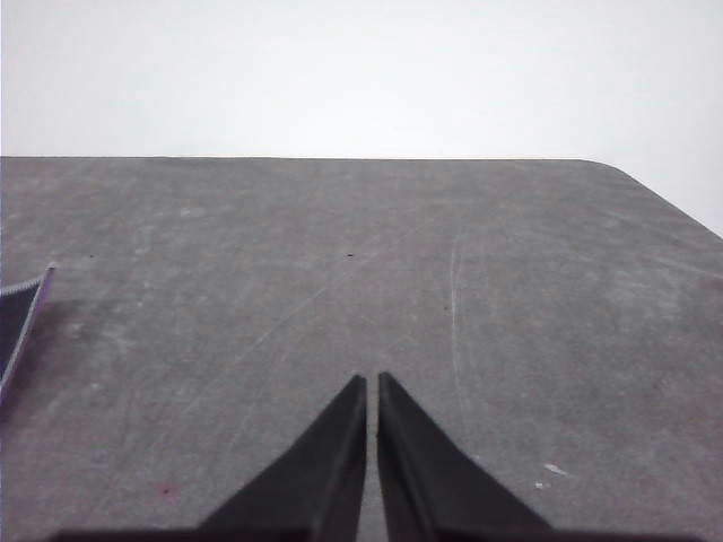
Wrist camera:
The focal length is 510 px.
The distance from the camera to the surface at (616, 416) is 299 mm.
The distance from the camera to the surface at (426, 286) is 422 mm.
The distance from the camera to the surface at (99, 353) is 335 mm.
The distance from the camera to the surface at (127, 523) is 232 mm.
The distance from the camera to the surface at (79, 68) is 634 mm.
The distance from the camera to the surface at (652, 332) is 373 mm.
As the crow flies, the surface at (99, 353) to the surface at (127, 523) is 136 mm.
The vector from the surface at (426, 286) to the surface at (616, 416) has a length of 172 mm.
